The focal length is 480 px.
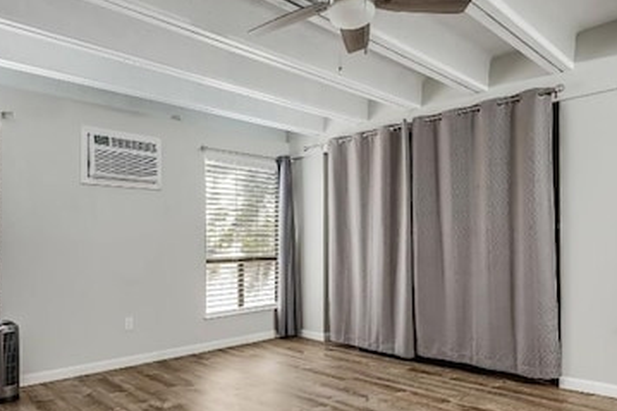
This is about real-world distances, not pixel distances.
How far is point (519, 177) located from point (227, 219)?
3079mm

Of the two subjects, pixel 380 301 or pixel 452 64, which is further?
pixel 380 301

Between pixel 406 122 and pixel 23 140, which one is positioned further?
pixel 406 122

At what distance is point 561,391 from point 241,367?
275cm

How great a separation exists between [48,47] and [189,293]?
2664 mm

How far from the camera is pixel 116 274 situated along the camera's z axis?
4.47 m

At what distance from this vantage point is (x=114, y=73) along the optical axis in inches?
155

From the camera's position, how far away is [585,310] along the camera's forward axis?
3909 mm

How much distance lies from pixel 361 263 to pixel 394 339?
89 cm

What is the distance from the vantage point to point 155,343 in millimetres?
4714

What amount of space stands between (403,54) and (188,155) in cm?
257

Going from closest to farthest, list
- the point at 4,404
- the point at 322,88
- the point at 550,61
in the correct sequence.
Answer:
the point at 4,404
the point at 550,61
the point at 322,88

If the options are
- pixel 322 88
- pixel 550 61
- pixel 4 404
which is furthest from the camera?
pixel 322 88

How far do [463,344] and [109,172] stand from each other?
368cm

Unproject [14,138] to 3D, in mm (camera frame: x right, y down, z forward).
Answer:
(-2478, -554, 3945)

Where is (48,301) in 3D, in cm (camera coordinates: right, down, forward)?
(-228, 85, 400)

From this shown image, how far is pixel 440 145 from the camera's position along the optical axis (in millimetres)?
4685

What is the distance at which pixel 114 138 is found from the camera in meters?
4.55

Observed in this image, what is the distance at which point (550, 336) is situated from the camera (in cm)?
395

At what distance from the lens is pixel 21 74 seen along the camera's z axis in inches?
155

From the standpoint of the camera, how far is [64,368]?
13.2ft

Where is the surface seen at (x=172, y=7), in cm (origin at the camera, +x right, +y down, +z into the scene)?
(-79, -112, 283)
